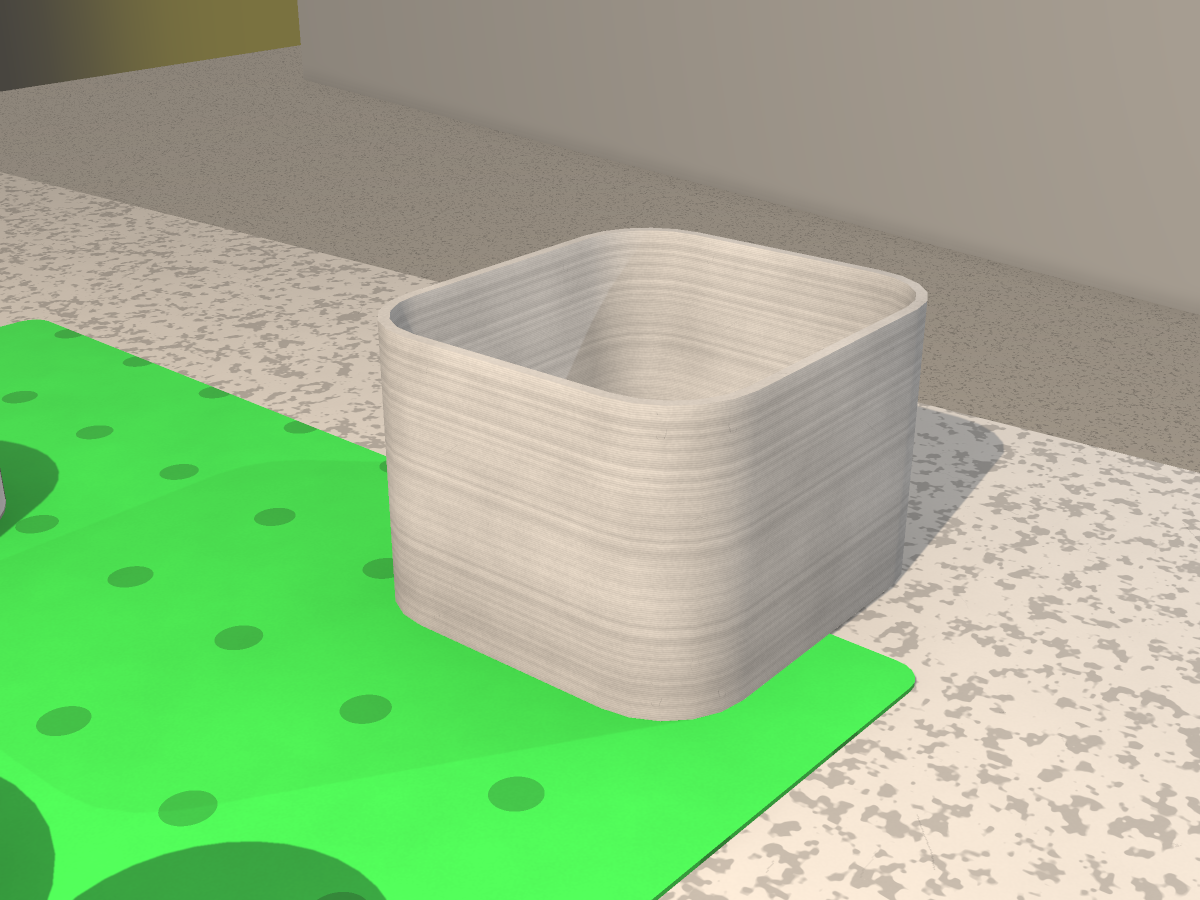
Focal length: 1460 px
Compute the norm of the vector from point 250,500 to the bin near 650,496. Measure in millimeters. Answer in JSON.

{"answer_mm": 188}

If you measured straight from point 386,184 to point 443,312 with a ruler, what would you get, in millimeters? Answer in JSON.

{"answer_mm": 3604}

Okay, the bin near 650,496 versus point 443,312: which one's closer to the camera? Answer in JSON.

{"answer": "bin near 650,496"}

